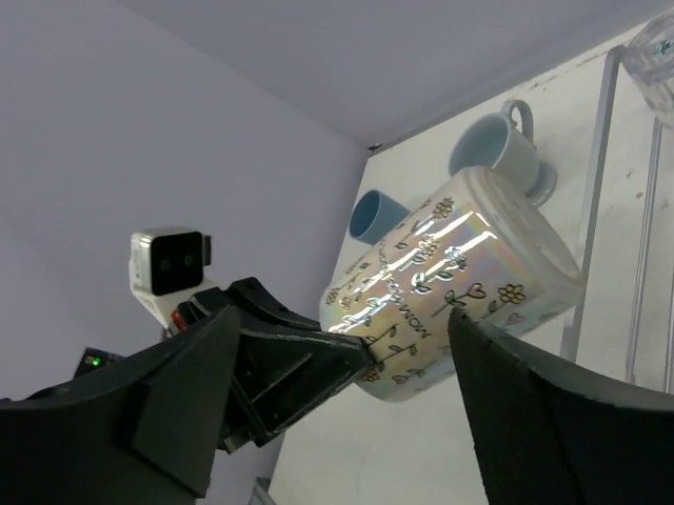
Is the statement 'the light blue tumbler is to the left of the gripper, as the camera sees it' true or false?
False
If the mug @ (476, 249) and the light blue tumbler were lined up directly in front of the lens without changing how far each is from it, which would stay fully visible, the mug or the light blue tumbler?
The mug
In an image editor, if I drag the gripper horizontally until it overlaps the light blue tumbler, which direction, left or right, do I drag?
Right
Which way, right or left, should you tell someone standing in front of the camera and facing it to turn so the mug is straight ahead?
Left
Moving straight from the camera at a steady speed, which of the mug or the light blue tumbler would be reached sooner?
The mug
